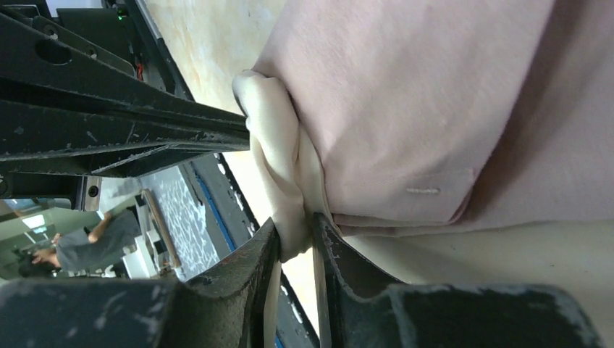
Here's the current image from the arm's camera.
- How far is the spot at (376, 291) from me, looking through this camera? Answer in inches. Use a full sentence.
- The range from the camera to the spot at (376, 291) is 2.6 in.
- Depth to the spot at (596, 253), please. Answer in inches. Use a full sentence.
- The spot at (596, 253) has a depth from the camera of 2.7 in.
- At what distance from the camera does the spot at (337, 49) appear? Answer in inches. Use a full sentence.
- The camera sees the spot at (337, 49) at a depth of 4.0 in.
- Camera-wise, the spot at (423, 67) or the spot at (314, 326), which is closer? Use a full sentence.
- Depth-wise, of the spot at (423, 67) and the spot at (314, 326), the nearer is the spot at (423, 67).
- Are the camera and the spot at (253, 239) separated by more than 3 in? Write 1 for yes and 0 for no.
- 1
